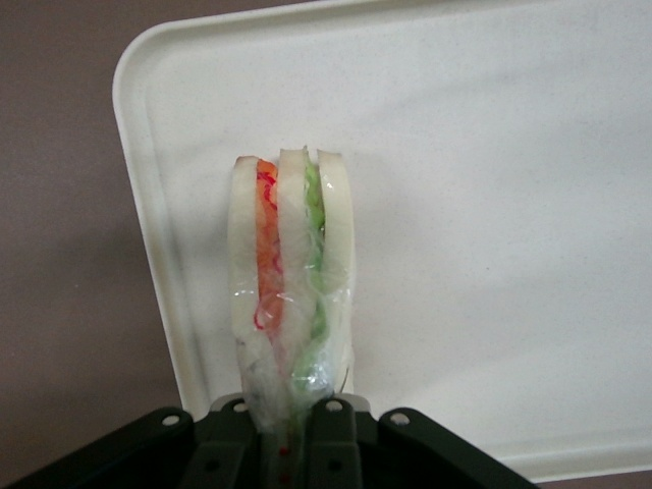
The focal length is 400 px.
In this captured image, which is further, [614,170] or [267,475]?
[614,170]

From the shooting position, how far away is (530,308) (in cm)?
21.8

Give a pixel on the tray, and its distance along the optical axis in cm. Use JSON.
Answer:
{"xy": [489, 204], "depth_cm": 20.6}

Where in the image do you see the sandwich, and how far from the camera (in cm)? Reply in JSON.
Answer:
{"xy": [290, 275], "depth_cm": 14.3}

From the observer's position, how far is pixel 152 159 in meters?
0.197

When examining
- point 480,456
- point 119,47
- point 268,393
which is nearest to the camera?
point 480,456

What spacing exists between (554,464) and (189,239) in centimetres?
24.9

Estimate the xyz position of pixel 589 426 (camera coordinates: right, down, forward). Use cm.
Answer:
(15.5, 10.5, 23.3)

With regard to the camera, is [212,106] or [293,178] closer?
[293,178]

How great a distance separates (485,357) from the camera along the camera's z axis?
0.223 m

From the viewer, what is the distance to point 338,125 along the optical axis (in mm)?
197

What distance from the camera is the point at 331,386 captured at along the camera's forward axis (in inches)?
5.09

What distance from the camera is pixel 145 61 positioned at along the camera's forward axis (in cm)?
18.6

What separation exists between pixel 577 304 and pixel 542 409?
66 millimetres

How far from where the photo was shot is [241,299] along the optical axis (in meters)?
0.139

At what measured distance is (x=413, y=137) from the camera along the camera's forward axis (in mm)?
199

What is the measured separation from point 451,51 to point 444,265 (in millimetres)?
107

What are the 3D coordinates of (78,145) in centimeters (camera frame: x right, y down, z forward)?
(-12.7, -5.3, 20.0)

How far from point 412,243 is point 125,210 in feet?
0.499
